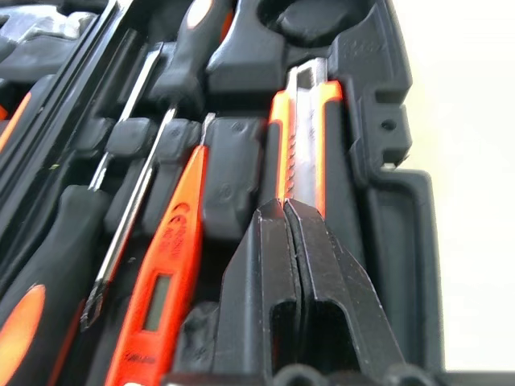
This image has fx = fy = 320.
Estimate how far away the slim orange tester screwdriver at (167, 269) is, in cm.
10.3
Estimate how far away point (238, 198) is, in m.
0.109
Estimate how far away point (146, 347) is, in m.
0.090
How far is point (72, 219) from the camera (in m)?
0.116
